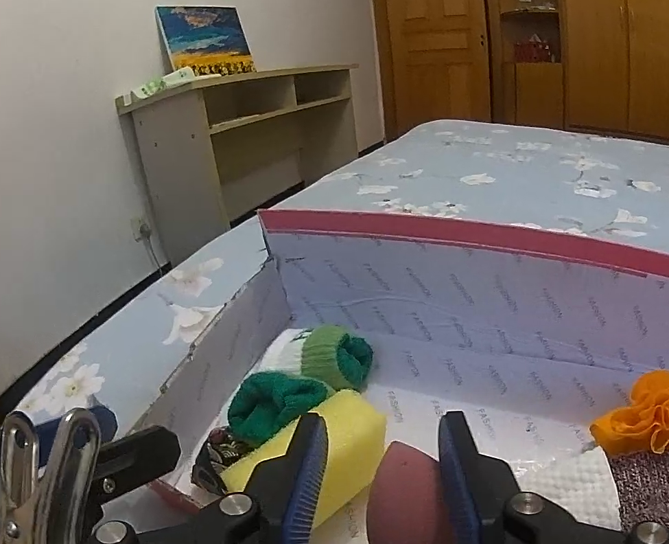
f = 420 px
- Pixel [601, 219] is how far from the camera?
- Approx. 44.3cm
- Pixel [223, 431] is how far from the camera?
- Approx. 18.5cm
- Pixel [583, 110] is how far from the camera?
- Approx. 221.4cm
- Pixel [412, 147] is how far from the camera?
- Approx. 92.8cm
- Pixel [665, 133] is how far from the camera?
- Approx. 196.4cm
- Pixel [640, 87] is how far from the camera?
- Approx. 193.5cm
